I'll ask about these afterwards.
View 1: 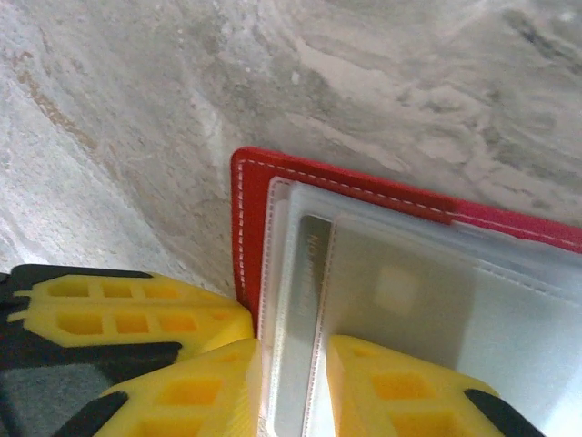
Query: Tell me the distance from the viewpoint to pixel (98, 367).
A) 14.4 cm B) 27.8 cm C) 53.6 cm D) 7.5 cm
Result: D)
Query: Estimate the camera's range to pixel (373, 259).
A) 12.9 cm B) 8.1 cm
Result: B)
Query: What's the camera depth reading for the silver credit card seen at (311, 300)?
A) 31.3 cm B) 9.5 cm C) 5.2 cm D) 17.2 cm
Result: B)
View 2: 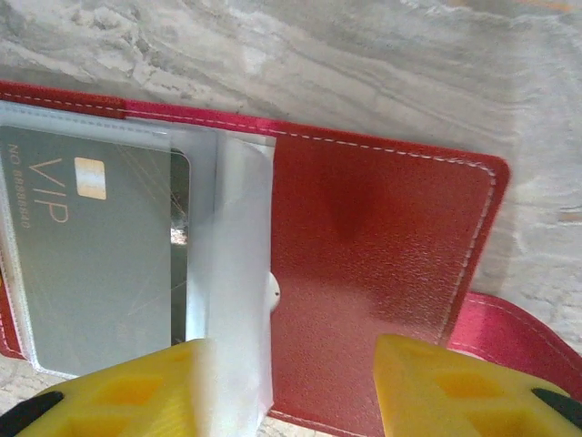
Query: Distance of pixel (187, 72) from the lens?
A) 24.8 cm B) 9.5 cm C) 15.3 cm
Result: B)
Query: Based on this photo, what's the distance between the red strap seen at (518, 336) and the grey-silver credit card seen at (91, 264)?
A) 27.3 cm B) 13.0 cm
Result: B)
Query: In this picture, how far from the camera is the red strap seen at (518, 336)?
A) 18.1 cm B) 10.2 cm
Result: B)
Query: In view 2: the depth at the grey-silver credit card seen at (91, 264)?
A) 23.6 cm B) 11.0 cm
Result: B)
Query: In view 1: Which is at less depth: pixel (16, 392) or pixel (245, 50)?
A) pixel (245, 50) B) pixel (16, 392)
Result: B)
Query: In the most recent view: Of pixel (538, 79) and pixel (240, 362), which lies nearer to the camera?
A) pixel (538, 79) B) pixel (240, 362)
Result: A)
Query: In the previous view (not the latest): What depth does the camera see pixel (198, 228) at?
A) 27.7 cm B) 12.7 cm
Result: B)
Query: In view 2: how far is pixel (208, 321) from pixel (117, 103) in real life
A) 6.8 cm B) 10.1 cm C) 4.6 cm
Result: A)
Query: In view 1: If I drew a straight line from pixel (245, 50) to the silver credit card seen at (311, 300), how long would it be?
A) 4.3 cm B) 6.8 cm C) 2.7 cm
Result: B)
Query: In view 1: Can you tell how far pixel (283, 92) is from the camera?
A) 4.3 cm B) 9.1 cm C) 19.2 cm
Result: B)
